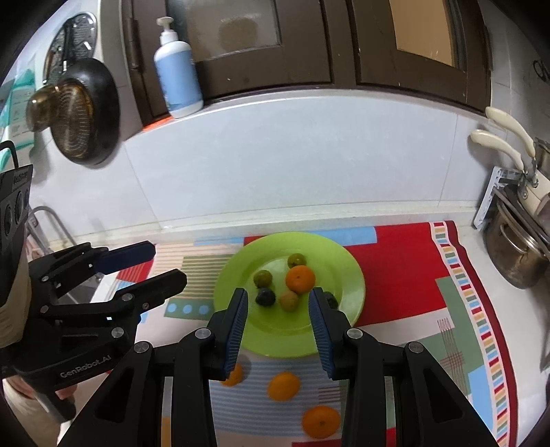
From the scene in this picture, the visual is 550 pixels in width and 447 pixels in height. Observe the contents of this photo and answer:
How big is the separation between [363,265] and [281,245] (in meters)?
0.14

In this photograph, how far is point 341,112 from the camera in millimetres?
254

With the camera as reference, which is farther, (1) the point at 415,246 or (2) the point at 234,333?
(1) the point at 415,246

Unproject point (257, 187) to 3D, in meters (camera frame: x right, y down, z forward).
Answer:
(-0.033, -0.082, 0.343)

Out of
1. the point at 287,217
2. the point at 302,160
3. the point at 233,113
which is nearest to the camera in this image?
the point at 233,113

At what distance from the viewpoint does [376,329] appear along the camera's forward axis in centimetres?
24.2

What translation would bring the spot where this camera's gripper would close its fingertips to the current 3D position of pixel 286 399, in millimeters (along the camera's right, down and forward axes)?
(8, 141, 53)

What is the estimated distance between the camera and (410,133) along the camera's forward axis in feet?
0.85

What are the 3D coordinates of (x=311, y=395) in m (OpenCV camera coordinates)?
(0.039, 0.184, 0.193)

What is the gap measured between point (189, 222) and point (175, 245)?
61 mm

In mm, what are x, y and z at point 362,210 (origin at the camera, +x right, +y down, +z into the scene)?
(151, -47, 357)

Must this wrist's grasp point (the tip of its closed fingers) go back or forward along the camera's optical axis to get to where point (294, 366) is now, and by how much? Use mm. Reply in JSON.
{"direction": "forward", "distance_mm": 96}

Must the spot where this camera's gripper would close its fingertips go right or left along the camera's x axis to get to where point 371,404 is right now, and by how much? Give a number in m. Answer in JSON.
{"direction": "right", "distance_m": 0.026}

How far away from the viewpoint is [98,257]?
12.2 cm

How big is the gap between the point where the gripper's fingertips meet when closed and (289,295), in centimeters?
15.1

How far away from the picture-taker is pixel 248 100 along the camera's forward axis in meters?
0.26

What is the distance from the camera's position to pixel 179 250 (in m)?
0.40

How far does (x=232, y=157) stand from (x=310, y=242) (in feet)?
0.62

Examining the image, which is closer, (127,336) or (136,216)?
(127,336)

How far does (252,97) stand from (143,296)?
307 millimetres

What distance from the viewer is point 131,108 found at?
27.5cm

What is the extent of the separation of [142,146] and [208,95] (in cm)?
14.5

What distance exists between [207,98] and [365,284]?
40.2cm

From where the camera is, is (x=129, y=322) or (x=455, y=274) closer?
(x=129, y=322)

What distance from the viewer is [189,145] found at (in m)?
0.29

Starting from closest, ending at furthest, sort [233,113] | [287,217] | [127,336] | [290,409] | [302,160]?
[127,336] < [290,409] < [233,113] < [302,160] < [287,217]

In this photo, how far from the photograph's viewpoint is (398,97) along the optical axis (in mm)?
245
